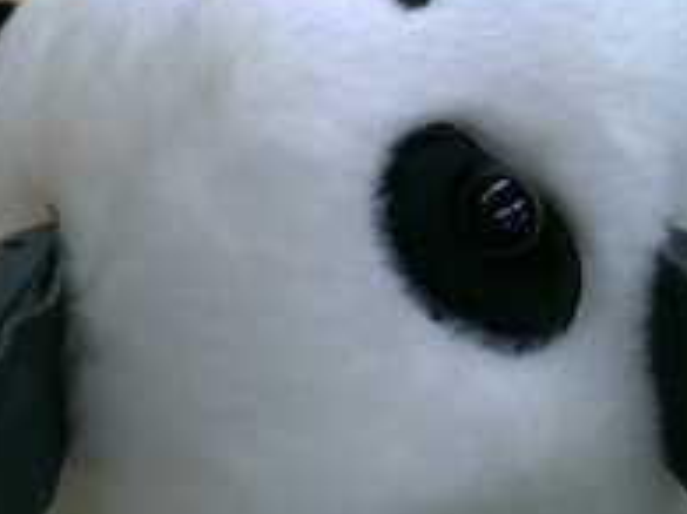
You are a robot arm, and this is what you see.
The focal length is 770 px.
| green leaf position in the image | not visible |
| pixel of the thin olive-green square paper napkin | no thin olive-green square paper napkin visible |
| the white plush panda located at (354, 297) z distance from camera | 9.2 cm |
